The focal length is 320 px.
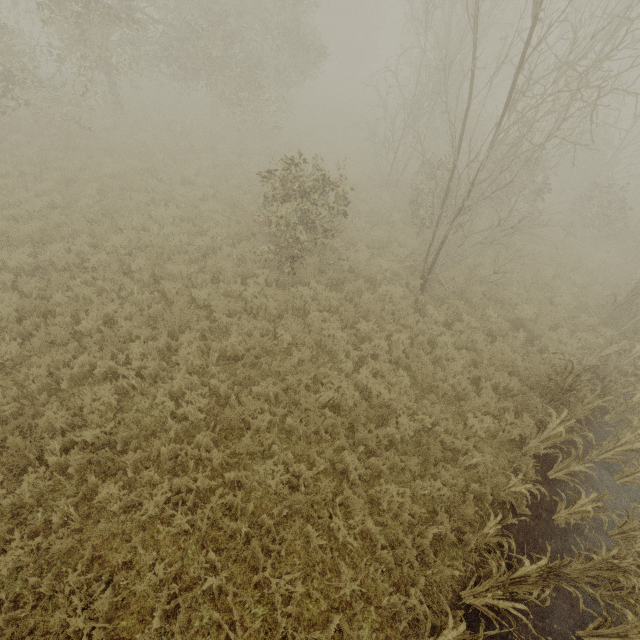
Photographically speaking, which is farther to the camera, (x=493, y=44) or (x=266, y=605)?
(x=493, y=44)

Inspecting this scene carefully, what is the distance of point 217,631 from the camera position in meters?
4.26

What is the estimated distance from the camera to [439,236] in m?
12.9

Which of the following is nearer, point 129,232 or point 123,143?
point 129,232

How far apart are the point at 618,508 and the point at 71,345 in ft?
38.7

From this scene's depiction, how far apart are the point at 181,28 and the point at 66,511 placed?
63.0 ft

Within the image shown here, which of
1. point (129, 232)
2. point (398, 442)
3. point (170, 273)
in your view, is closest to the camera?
point (398, 442)

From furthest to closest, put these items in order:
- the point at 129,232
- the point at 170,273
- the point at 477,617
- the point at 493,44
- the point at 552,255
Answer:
1. the point at 493,44
2. the point at 552,255
3. the point at 129,232
4. the point at 170,273
5. the point at 477,617

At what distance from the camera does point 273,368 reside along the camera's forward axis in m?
7.19

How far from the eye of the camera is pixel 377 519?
5426 mm

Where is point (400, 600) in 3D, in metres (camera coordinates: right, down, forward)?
(1.21, 4.20, 4.79)

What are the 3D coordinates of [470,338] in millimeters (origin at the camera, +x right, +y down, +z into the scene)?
(4185, 514, 8898)

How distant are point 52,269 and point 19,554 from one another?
249 inches

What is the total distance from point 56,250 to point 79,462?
581 cm

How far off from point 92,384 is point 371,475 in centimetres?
574

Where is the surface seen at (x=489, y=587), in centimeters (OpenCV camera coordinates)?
(236, 372, 445)

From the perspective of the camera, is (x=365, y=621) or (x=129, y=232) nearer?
(x=365, y=621)

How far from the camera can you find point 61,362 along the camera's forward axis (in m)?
6.25

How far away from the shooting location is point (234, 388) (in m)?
6.65

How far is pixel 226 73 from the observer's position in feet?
48.3

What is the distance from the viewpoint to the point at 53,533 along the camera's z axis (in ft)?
14.8

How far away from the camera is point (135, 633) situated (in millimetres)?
4117

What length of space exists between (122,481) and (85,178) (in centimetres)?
1067
